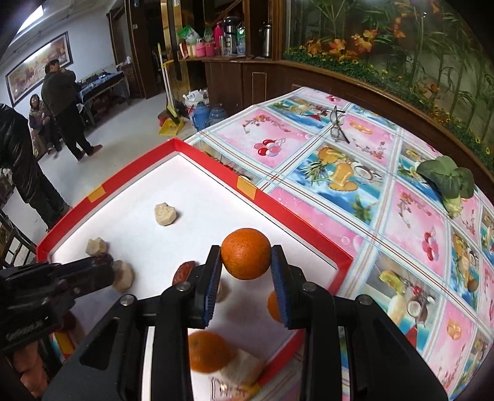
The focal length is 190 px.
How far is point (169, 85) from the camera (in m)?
1.50
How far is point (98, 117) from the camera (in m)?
2.39
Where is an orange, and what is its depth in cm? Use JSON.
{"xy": [246, 250], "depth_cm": 10.6}
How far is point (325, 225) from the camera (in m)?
0.18
